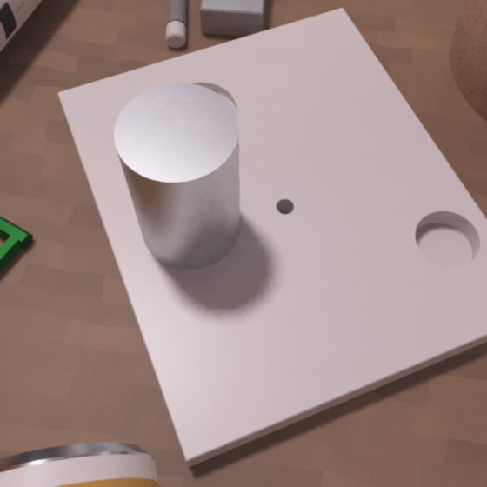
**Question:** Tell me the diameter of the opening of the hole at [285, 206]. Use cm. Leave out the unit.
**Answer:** 0.8

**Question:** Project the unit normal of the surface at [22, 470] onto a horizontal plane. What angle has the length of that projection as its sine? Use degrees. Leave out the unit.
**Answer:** 3

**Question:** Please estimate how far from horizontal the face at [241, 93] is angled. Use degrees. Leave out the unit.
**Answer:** 0

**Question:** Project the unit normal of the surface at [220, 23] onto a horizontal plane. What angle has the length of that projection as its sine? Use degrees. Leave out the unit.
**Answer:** 90

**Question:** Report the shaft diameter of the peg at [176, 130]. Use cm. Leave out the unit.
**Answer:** 4.4

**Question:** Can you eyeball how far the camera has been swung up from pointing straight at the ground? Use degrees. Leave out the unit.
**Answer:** 28

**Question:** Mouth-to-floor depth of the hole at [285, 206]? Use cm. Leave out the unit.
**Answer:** 1.1

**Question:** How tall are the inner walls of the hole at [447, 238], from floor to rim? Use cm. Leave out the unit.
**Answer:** 1.1

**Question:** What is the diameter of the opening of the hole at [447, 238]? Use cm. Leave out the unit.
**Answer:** 2.8

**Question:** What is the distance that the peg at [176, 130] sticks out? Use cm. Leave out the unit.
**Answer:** 6.8

